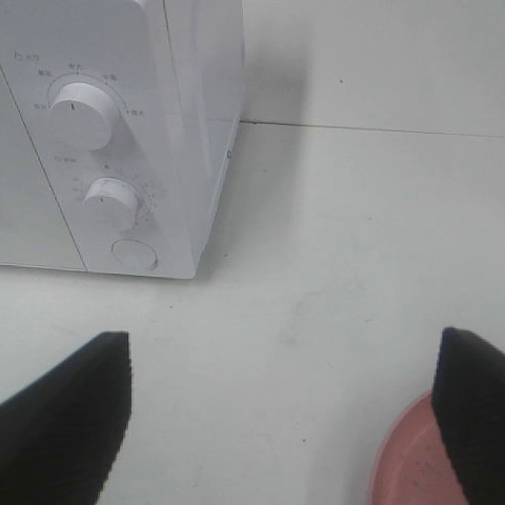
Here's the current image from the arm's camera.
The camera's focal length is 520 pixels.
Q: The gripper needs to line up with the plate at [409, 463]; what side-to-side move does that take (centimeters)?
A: 8.8 to the right
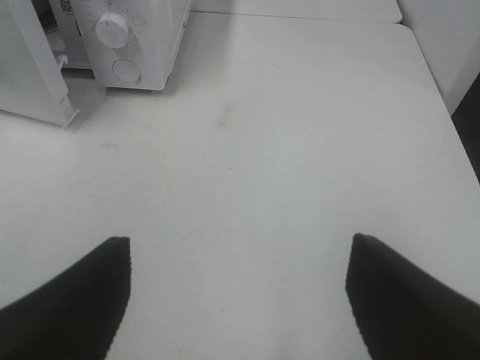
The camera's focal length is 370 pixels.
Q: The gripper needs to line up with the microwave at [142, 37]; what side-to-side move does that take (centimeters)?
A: 11.0 to the left
